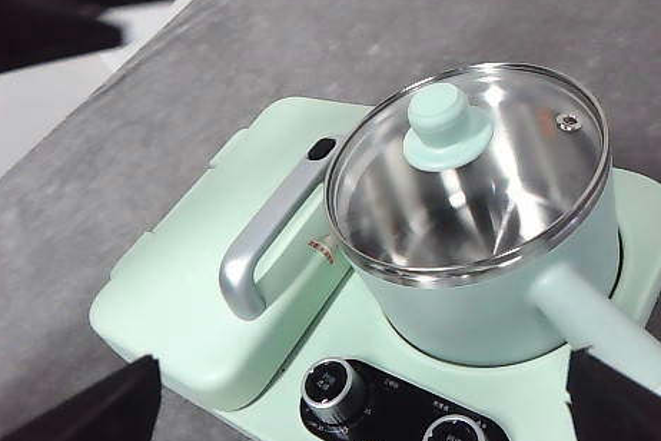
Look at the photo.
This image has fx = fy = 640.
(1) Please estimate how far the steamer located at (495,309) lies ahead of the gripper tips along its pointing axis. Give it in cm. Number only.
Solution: 17.8
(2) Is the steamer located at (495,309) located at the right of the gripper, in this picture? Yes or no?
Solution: Yes.
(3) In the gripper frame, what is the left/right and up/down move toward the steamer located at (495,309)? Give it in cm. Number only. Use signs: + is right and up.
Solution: (6.5, -8.6)
